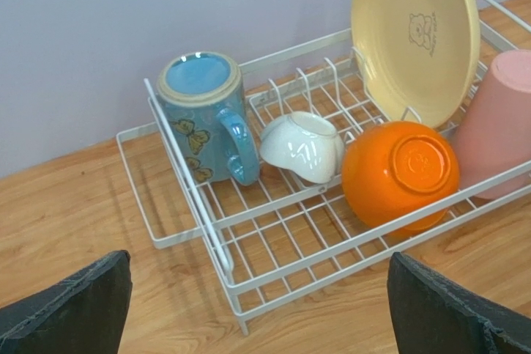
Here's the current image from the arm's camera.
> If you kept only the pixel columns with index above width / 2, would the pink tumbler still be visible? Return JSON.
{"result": "yes"}
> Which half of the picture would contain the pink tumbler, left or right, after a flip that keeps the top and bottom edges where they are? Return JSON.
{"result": "left"}
